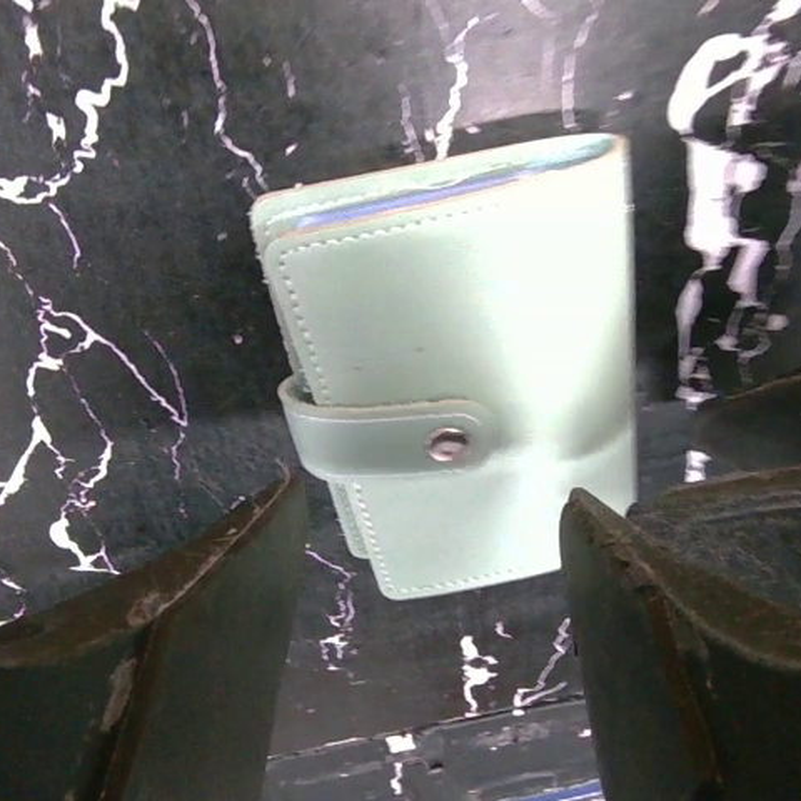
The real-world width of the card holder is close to 3.1 inches.
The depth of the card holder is 5.5 inches.
